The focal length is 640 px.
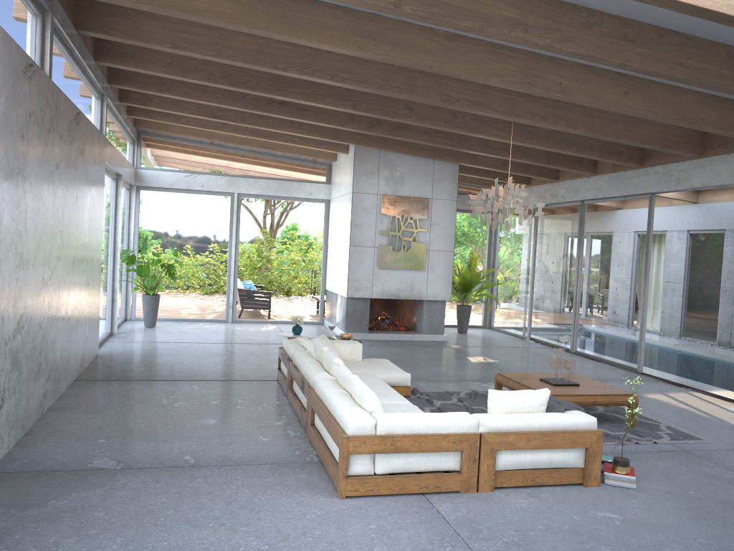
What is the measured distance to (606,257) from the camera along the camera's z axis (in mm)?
10672

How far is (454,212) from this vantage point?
12.1m

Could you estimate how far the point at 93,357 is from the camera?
8481 millimetres

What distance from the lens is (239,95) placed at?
9229mm

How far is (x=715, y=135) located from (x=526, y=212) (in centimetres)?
369

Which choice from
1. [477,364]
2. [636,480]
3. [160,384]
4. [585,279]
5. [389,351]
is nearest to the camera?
[636,480]

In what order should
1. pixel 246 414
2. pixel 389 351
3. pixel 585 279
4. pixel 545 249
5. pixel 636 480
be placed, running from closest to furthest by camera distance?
1. pixel 636 480
2. pixel 246 414
3. pixel 389 351
4. pixel 585 279
5. pixel 545 249

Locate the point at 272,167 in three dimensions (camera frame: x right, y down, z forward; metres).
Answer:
(-1.98, -2.25, 13.28)

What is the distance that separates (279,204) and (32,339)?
833 cm

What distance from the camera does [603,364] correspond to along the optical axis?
410 inches

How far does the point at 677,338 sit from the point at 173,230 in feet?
37.5

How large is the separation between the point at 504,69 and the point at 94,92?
17.2ft

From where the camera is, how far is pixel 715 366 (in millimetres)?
11125

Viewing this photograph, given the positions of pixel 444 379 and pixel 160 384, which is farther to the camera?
pixel 444 379

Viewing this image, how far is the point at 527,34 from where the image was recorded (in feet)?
17.1

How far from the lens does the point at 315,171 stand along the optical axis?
532 inches

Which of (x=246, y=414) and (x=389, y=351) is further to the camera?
(x=389, y=351)

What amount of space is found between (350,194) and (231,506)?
8206 millimetres

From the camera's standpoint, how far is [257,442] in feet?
17.5

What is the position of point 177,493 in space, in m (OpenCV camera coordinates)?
(-1.24, 1.43, 4.15)

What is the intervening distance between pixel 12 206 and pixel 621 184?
8676 millimetres

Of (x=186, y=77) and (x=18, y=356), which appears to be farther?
(x=186, y=77)

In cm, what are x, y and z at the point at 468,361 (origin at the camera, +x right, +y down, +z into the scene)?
(158, 135, 990)
